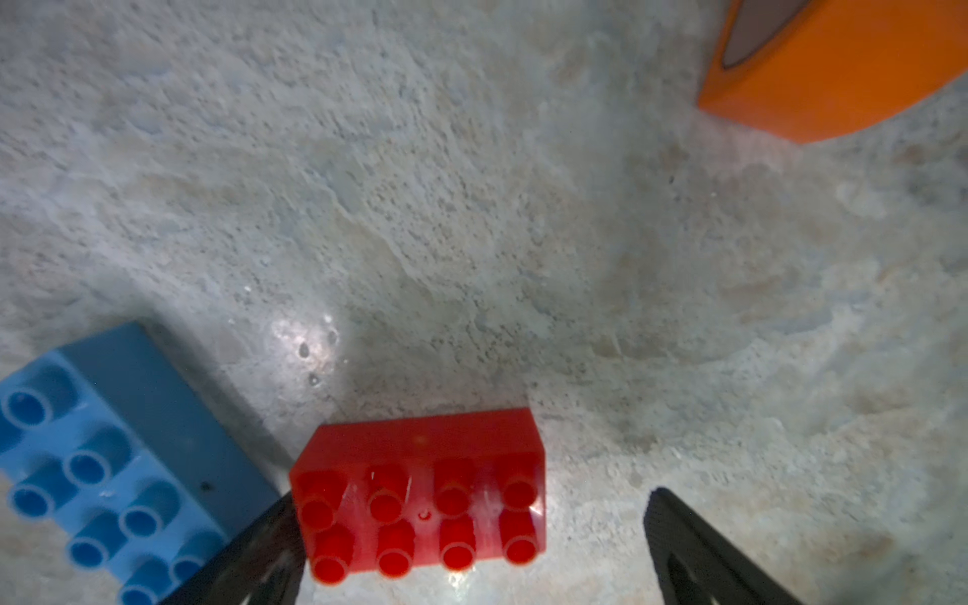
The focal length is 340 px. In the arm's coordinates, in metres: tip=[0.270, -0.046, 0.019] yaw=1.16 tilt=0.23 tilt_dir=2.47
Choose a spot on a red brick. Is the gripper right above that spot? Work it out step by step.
Red brick: pixel (419, 492)
Spot straight below the gripper: (478, 501)
Gap right in the picture ≈ -0.015 m
Gap up in the picture ≈ 0.009 m
Picture right, in the arm's axes = (cos(yaw), sin(yaw)) = (cos(1.16), sin(1.16)) = (0.399, 0.917)
Picture up, in the arm's axes = (-sin(yaw), cos(yaw)) = (-0.917, 0.399)
Move = gap right × picture right + gap up × picture up = -0.015 × (0.399, 0.917) + 0.009 × (-0.917, 0.399) = (-0.014, -0.010) m
Goal = tip + move = (0.270, -0.046) + (-0.014, -0.010) = (0.256, -0.056) m
Length of the move = √((-0.014)² + (-0.010)²) = 0.017 m
Lined up (within 0.02 m)? 0.017 < 0.02, so yes
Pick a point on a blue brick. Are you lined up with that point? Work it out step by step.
Blue brick: pixel (120, 472)
Spot straight below the gripper: (478, 501)
Gap right in the picture ≈ -0.086 m
Gap up in the picture ≈ 0.017 m
Picture right, in the arm's axes = (cos(yaw), sin(yaw)) = (cos(1.16), sin(1.16)) = (0.399, 0.917)
Picture up, in the arm's axes = (-sin(yaw), cos(yaw)) = (-0.917, 0.399)
Move = gap right × picture right + gap up × picture up = -0.086 × (0.399, 0.917) + 0.017 × (-0.917, 0.399) = (-0.050, -0.072) m
Goal = tip + move = (0.270, -0.046) + (-0.050, -0.072) = (0.220, -0.118) m
Length of the move = √((-0.050)² + (-0.072)²) = 0.088 m
Lined up (within 0.02 m)? 0.088 ≥ 0.02, so no
